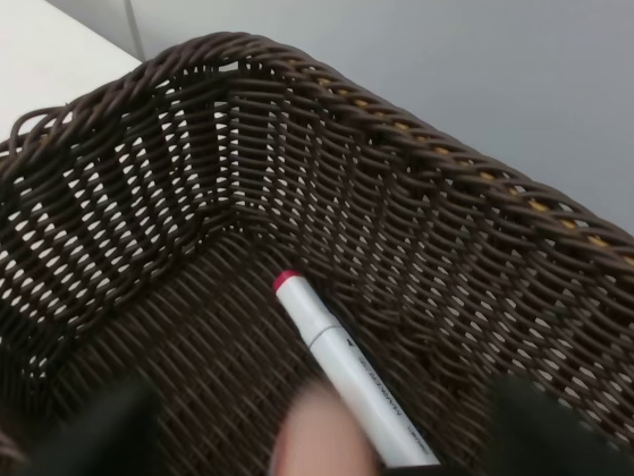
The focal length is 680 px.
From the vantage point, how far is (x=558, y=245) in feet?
0.806

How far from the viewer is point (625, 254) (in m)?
0.235

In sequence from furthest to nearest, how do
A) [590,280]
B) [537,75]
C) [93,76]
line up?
[93,76] → [537,75] → [590,280]

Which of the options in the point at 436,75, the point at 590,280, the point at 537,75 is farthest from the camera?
the point at 436,75

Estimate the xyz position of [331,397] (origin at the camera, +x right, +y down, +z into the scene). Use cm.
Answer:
(0.6, 7.0, 29.9)

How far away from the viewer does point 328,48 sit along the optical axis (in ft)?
1.129

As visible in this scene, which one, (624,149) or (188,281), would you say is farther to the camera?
(188,281)

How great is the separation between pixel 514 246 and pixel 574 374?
5.6cm

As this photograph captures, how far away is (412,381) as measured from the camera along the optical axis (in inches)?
12.26

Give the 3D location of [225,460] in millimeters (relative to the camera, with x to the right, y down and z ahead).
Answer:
(-38, 92, 284)

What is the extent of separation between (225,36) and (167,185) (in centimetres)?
7.2

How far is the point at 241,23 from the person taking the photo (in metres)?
0.378

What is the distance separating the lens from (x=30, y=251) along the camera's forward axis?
0.907 feet

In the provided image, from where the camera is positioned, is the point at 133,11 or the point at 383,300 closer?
the point at 383,300

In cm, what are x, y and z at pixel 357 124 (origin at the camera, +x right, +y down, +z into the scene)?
(1.7, -4.7, 28.0)

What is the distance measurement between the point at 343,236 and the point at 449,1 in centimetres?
11.0

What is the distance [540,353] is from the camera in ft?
0.895

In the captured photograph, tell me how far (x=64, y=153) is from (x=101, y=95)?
2.9cm

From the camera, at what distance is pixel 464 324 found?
0.295 metres

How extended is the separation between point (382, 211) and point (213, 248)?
9.8cm

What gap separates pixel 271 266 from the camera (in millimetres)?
343

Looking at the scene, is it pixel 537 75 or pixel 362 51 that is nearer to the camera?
pixel 537 75

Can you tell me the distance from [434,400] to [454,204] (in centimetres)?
9.3
